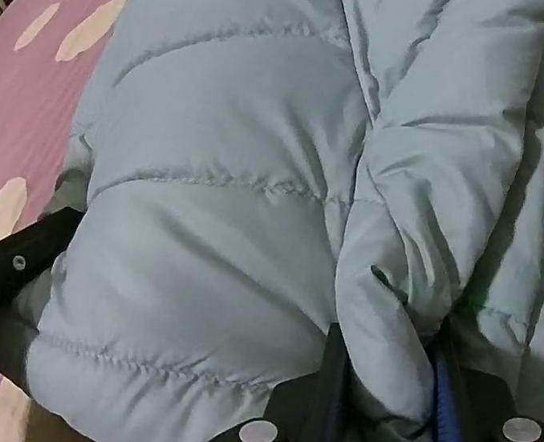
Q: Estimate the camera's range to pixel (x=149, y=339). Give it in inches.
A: 4.8 in.
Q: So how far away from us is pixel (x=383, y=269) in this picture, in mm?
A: 102 mm.
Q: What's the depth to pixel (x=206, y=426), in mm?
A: 114 mm.
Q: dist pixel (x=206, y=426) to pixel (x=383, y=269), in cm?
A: 5.9 cm.
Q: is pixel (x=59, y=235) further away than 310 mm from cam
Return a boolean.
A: False
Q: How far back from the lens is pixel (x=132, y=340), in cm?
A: 12.5 cm.
